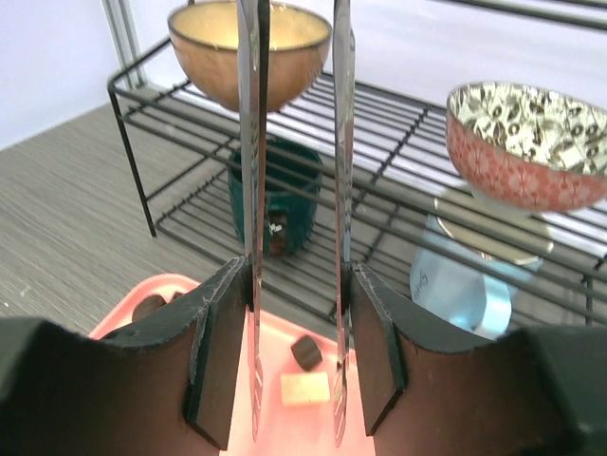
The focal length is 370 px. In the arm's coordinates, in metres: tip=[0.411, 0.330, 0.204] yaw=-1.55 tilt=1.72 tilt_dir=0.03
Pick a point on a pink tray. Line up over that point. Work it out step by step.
Pink tray: pixel (302, 429)
Spot straight below the gripper: (286, 438)
Error right in the picture ~ 0.011 m
Error up in the picture ~ 0.006 m
Picture right, in the arm's axes = (cos(yaw), sin(yaw)) = (cos(-1.55), sin(-1.55)) = (0.021, -1.000)
Picture up, in the arm's axes = (-sin(yaw), cos(yaw)) = (1.000, 0.021)
Move = error right * picture right + error up * picture up = 0.011 * (0.021, -1.000) + 0.006 * (1.000, 0.021) = (0.006, -0.011) m
Goal = tip + move = (0.411, 0.330) + (0.006, -0.011) = (0.417, 0.319) m
Length of the move = sqrt(0.006**2 + (-0.011)**2) = 0.013 m
Already lined up (within 0.02 m)? 0.013 < 0.02, so yes
